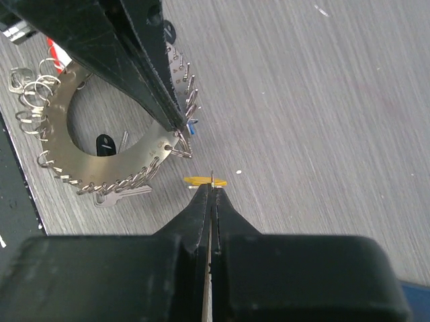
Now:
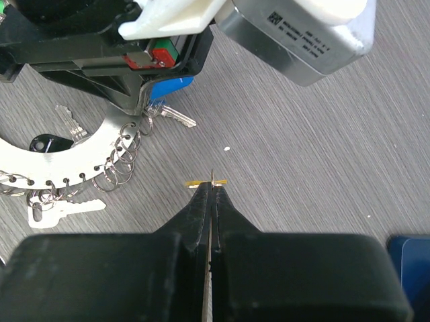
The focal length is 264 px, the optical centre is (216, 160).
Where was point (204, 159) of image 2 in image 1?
[219, 180]
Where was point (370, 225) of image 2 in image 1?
hidden
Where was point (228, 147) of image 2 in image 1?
[240, 174]
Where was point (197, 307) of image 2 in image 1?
on the gripper
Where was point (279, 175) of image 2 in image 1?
[278, 205]
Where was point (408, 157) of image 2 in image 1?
[392, 212]
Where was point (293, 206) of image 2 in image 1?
[285, 234]
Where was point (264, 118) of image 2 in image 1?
[275, 155]
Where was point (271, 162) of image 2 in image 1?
[274, 193]
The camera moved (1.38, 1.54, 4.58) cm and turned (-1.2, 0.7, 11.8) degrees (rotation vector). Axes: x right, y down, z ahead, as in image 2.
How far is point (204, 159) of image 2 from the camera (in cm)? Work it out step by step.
Match in image 1: (219, 180)
Lens distortion: small
Corrected for the turn = (219, 180) rotated by (1.2, -0.7, -11.8) degrees = (219, 174)
Parallax in x = 219 - 204 = 15 px
Pixels from centre = 219 - 216 = 3 px
Depth = (focal length · move right - pixels from centre · move ahead) / parallax = (264 · 1.38 - 3 · 4.58) / 15 = (364.32 - 13.74) / 15 = 350.58 / 15 = 23.4 cm
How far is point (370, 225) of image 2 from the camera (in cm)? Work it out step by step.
Match in image 1: hidden, so can't triangulate
Depth ≈ 27.8 cm
